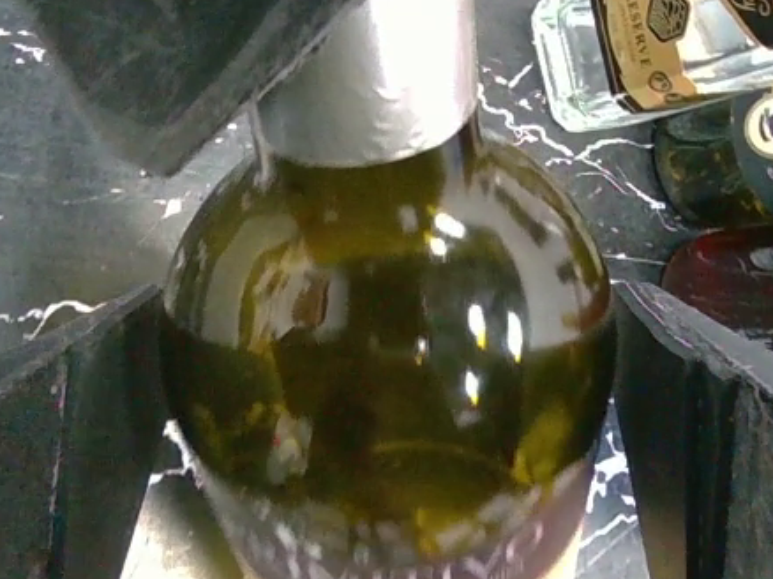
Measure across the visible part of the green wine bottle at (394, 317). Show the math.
Actual size ≈ 6.7 cm
Endpoints: (171, 407), (590, 239)
Apparent size = √((590 - 171)² + (407 - 239)²) = 451 px
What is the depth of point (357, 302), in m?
0.096
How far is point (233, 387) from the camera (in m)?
0.103
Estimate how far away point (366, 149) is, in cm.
8.8
